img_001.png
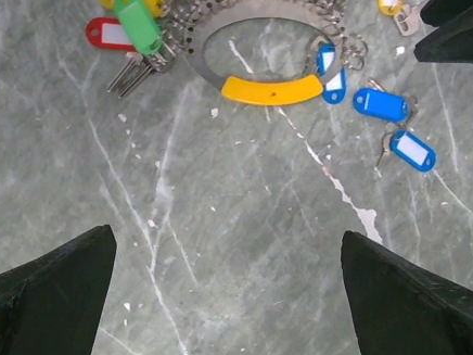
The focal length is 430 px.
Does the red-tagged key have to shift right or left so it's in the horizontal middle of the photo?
Right.
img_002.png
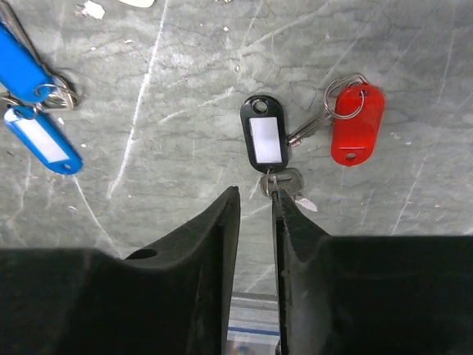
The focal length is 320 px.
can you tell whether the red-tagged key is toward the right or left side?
Right.
